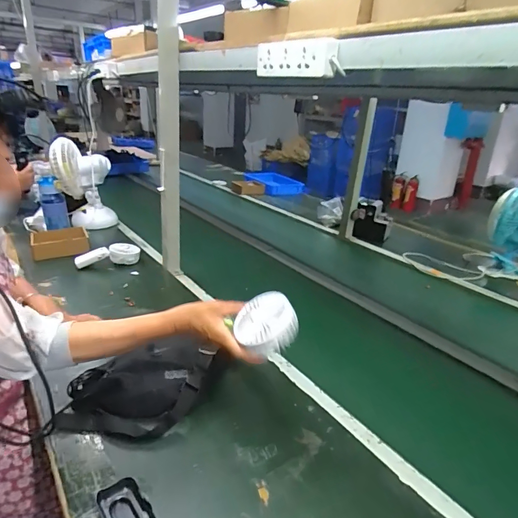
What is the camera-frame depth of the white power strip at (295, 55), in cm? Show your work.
Edges: (257, 57), (337, 57)
Physical size across the view ≈ 13.1 cm
Size in pixels = 337 − 257 = 80 px
Focal length ≈ 380 px
Depth = focal length × physical size ÷ size in pixels = 380 × 13.1 ÷ 80 = 62.2 cm
